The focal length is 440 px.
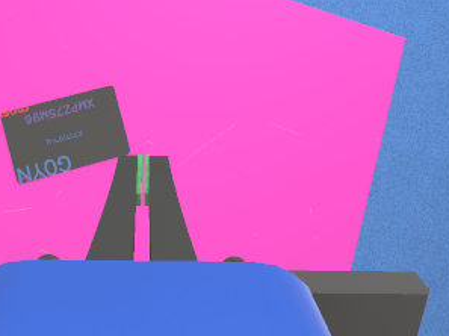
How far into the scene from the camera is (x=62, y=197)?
0.319 m

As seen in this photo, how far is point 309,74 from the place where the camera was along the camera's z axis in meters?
0.364

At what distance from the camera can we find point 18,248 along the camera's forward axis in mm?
315

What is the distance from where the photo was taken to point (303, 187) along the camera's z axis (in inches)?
14.69

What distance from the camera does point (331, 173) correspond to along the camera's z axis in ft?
1.243

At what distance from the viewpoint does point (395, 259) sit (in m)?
1.263

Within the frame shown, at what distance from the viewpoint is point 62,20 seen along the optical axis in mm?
303
